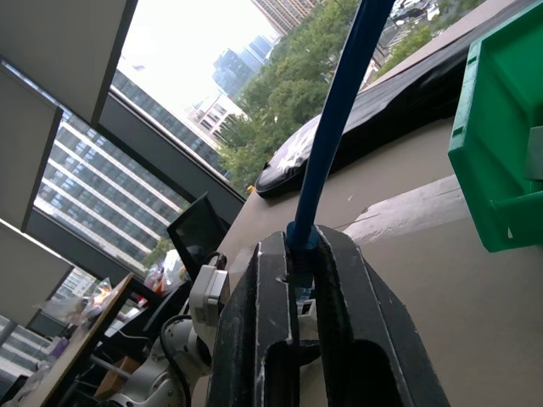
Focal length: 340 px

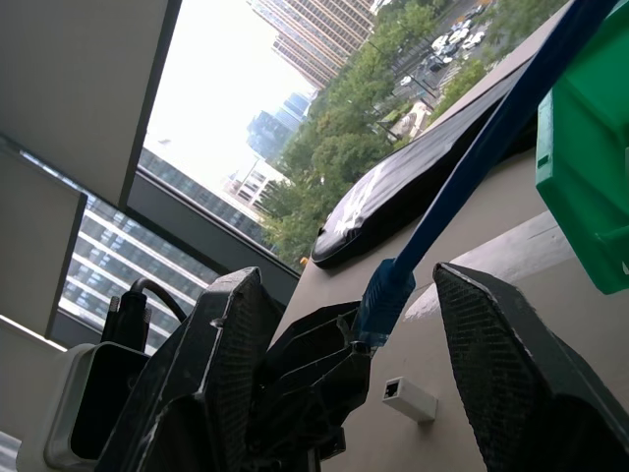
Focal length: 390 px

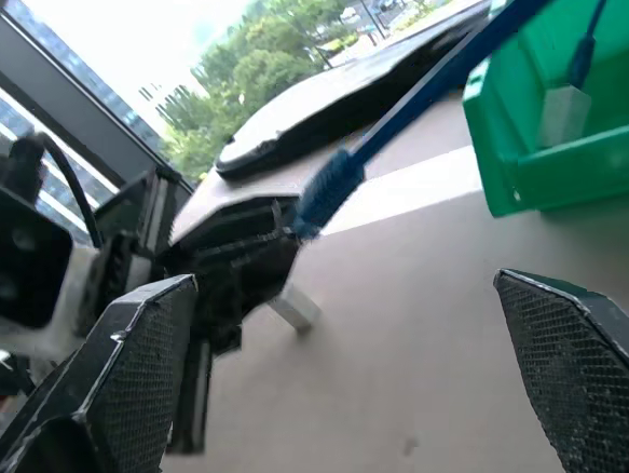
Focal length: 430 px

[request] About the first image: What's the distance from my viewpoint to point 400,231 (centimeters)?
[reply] 31.1 cm.
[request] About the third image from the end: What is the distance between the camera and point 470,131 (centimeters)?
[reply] 19.3 cm.
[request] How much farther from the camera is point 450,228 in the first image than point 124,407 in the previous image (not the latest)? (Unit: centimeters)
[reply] 20.5 cm.
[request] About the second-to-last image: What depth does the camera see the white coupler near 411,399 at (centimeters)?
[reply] 26.4 cm.
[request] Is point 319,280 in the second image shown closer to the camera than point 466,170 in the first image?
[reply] No.
